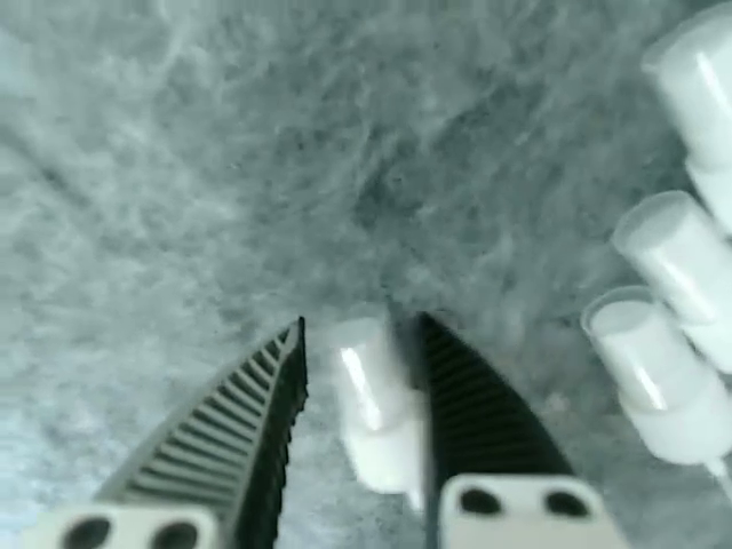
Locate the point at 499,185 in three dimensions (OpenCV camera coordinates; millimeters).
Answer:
(29, -20, 113)

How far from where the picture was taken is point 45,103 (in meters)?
0.105

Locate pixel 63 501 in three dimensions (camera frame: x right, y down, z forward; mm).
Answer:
(-86, 64, 148)

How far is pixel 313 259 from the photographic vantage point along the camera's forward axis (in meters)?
0.119

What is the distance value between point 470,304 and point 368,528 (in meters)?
0.081

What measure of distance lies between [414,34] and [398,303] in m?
0.058

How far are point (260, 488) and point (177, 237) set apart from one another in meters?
0.059

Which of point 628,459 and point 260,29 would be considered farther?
point 628,459

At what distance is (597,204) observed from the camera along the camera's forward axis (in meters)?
0.115

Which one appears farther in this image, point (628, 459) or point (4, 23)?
point (628, 459)

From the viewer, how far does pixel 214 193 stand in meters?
0.112

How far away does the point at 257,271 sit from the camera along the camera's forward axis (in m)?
0.120

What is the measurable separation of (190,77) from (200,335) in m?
0.059

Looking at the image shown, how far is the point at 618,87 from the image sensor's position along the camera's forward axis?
10.5 cm

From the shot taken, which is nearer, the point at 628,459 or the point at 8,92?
the point at 8,92

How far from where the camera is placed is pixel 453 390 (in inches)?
3.97

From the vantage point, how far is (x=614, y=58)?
4.05 inches

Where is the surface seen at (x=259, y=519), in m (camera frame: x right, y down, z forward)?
(-0.017, 0.039, 0.083)

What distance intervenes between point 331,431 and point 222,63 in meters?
0.094

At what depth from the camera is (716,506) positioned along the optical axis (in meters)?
0.155
